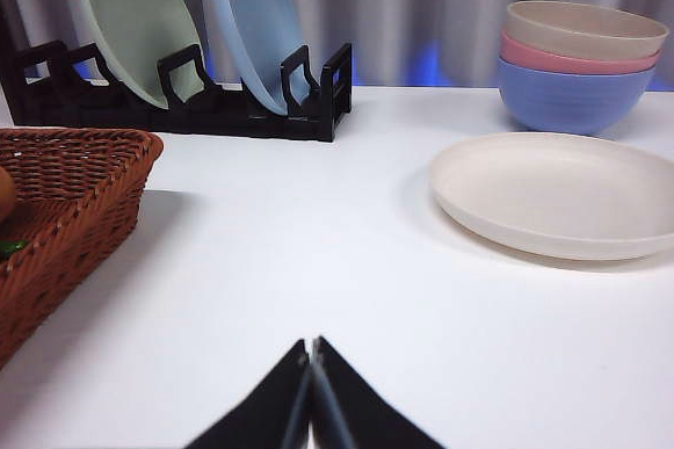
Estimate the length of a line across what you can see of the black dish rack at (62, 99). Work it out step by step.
Physical size ≈ 40.6 cm
Opposite edges: (3, 89), (350, 92)
Apparent size = √((350 − 3)² + (92 − 89)²) = 347 px
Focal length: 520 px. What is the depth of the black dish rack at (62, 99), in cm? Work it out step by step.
Depth = focal length × physical size ÷ apparent size = 520 × 40.6 ÷ 347 = 60.8 cm
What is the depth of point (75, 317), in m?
0.319
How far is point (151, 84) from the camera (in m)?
0.592
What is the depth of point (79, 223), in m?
0.291
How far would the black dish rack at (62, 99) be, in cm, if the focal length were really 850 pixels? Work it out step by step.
Depth = focal length × physical size ÷ apparent size = 850 × 40.6 ÷ 347 = 99.5 cm
